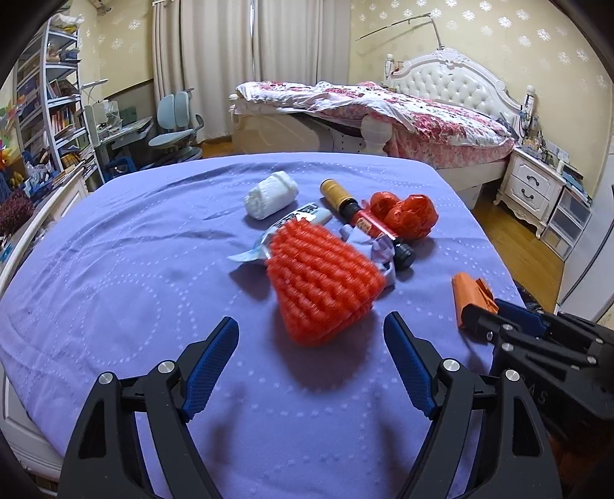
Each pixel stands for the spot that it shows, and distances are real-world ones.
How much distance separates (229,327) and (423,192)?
29.9 cm

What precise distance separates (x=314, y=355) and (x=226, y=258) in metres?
0.120

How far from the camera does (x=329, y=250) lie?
0.129 meters

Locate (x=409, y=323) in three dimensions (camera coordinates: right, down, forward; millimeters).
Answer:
(72, 47, 153)

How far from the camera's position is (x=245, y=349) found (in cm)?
14.3

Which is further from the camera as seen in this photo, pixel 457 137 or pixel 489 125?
pixel 489 125

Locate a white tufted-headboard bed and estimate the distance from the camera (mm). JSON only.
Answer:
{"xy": [453, 82], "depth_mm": 1562}

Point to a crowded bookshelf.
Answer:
(57, 103)

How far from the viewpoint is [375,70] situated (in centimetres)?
239.4

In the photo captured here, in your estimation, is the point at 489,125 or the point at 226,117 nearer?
the point at 489,125

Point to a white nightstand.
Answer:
(531, 188)

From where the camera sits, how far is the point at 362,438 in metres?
0.099

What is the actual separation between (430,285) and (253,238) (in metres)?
0.168

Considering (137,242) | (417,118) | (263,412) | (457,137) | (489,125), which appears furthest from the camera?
(489,125)

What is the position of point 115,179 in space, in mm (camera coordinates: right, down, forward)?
(-496, -202, 426)

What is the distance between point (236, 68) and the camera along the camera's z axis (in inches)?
75.95

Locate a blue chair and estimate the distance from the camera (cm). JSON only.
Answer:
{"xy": [177, 130], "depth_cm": 186.4}

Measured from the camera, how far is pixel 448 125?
73.2cm

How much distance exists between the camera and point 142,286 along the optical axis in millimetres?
178

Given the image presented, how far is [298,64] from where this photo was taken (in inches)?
86.88

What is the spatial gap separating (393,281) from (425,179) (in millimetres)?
241
